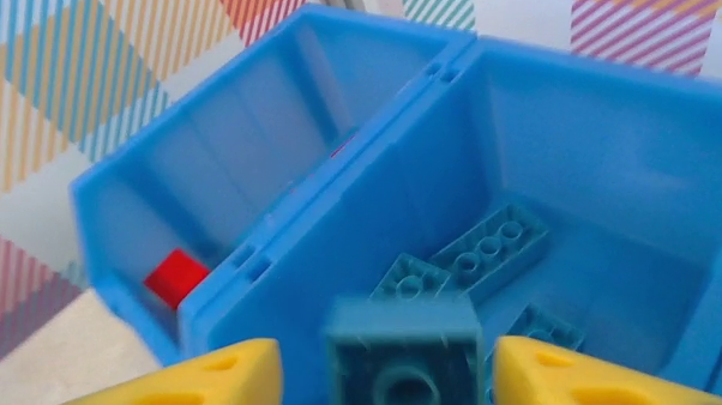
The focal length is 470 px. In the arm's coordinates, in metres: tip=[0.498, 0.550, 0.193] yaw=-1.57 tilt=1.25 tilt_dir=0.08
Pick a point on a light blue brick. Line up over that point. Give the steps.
Light blue brick: pixel (405, 393)
Going straight down, the gripper lands at: (385, 362)
Offset right in the image: about 0.003 m
Offset up in the image: about -0.004 m
Image right, in the arm's axes = (cos(yaw), sin(yaw)) = (cos(-1.57), sin(-1.57)) = (0.001, -1.000)
Image up, in the arm's axes = (-sin(yaw), cos(yaw)) = (1.000, 0.001)
Move = offset right * image right + offset up * image up = 0.003 * (0.001, -1.000) + (-0.004) * (1.000, 0.001) = (-0.004, -0.003) m
New position = tip + move = (0.498, 0.550) + (-0.004, -0.003) = (0.494, 0.547) m
Distance to move = sqrt((-0.004)^2 + (-0.003)^2) = 0.005 m
Lined up already (within 0.02 m)? 0.005 < 0.02, so yes
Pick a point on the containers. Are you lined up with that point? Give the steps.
Containers: pixel (300, 112)
Going straight down, the gripper lands at: (385, 362)
Offset right in the image: about -0.093 m
Offset up in the image: about 0.258 m
Image right, in the arm's axes = (cos(yaw), sin(yaw)) = (cos(-1.57), sin(-1.57)) = (0.001, -1.000)
Image up, in the arm's axes = (-sin(yaw), cos(yaw)) = (1.000, 0.001)
Move = offset right * image right + offset up * image up = -0.093 * (0.001, -1.000) + 0.258 * (1.000, 0.001) = (0.258, 0.093) m
New position = tip + move = (0.498, 0.550) + (0.258, 0.093) = (0.756, 0.643) m
Distance to move = sqrt(0.258^2 + 0.093^2) = 0.274 m
Lined up (within 0.02 m)? 0.274 >= 0.02, so no
